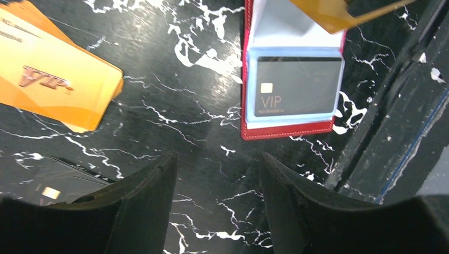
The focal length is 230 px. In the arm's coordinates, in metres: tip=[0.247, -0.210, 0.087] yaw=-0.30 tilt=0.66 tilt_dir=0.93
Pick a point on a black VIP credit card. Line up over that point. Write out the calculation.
Black VIP credit card: pixel (298, 80)
Going straight down, the gripper lands at: (198, 129)
Error right in the picture: about 0.091 m
Error up in the picture: about 0.045 m
Picture right, in the arm's axes = (cos(yaw), sin(yaw)) = (cos(-0.30), sin(-0.30)) = (0.955, -0.296)
Picture up, in the arm's axes = (-sin(yaw), cos(yaw)) = (0.296, 0.955)
Move = error right * picture right + error up * picture up = 0.091 * (0.955, -0.296) + 0.045 * (0.296, 0.955) = (0.100, 0.016) m
Goal = tip + move = (0.247, -0.210) + (0.100, 0.016) = (0.347, -0.194) m
Length of the move = sqrt(0.100^2 + 0.016^2) = 0.101 m
Lined up before moving (within 0.02 m)? 0.101 >= 0.02, so no
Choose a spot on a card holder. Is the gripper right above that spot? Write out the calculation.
Card holder: pixel (287, 42)
Going straight down, the gripper lands at: (198, 129)
Error right in the picture: about 0.080 m
Error up in the picture: about 0.078 m
Picture right, in the arm's axes = (cos(yaw), sin(yaw)) = (cos(-0.30), sin(-0.30)) = (0.955, -0.296)
Picture up, in the arm's axes = (-sin(yaw), cos(yaw)) = (0.296, 0.955)
Move = error right * picture right + error up * picture up = 0.080 * (0.955, -0.296) + 0.078 * (0.296, 0.955) = (0.099, 0.051) m
Goal = tip + move = (0.247, -0.210) + (0.099, 0.051) = (0.346, -0.159) m
Length of the move = sqrt(0.099^2 + 0.051^2) = 0.111 m
Lined up (within 0.02 m)? 0.111 >= 0.02, so no
